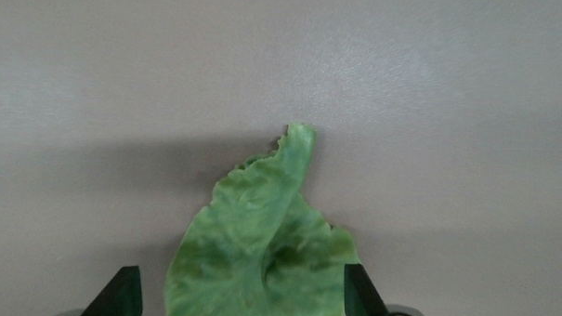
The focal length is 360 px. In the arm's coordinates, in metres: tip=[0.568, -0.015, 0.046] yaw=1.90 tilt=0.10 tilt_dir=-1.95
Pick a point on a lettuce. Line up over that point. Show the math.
Lettuce: at (260, 280)
Where the gripper would land: (250, 250)
Error right in the picture ≈ 0.005 m
Error up in the picture ≈ -0.016 m
Picture right, in the arm's axes = (cos(yaw), sin(yaw)) = (cos(1.90), sin(1.90)) = (-0.323, 0.946)
Picture up, in the arm's axes = (-sin(yaw), cos(yaw)) = (-0.946, -0.323)
Move = error right × picture right + error up × picture up = 0.005 × (-0.323, 0.946) + (-0.016) × (-0.946, -0.323) = (0.014, 0.010) m
New position = tip + move = (0.568, -0.015) + (0.014, 0.010) = (0.582, -0.005) m
Distance to move = √(0.014² + 0.010²) = 0.017 m
Lined up before the move (within 0.02 m)? 0.017 < 0.02, so yes
